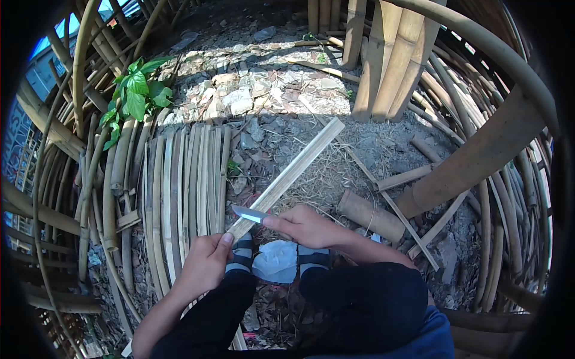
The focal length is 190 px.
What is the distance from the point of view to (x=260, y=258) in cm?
59.0

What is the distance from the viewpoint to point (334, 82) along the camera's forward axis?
35.96 inches

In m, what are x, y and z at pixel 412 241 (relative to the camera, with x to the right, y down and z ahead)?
(0.507, 0.229, 0.578)

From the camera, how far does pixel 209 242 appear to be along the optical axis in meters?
0.251

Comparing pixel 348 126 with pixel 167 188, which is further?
pixel 348 126

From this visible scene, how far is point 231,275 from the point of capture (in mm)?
477

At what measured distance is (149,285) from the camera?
1.799ft

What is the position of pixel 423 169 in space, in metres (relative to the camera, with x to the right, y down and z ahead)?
(0.527, -0.054, 0.552)

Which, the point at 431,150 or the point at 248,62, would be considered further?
the point at 248,62

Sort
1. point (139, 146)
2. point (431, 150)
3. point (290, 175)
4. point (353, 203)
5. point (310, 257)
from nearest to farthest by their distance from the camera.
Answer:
point (290, 175)
point (310, 257)
point (353, 203)
point (431, 150)
point (139, 146)

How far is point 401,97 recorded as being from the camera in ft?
2.014

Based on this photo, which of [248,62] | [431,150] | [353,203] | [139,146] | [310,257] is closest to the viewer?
[310,257]

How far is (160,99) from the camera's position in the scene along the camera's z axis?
75.0cm

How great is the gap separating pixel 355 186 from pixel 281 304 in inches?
20.44

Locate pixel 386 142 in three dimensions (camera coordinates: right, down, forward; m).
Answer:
(0.455, -0.185, 0.715)

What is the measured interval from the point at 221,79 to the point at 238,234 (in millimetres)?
1033

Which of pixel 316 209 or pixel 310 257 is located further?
pixel 316 209

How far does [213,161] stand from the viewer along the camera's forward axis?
68.9 centimetres

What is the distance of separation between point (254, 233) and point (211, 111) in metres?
0.668

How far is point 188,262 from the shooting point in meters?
0.237

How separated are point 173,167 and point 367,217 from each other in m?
0.755

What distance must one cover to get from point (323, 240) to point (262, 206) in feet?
0.365

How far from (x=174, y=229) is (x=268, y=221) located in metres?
0.494
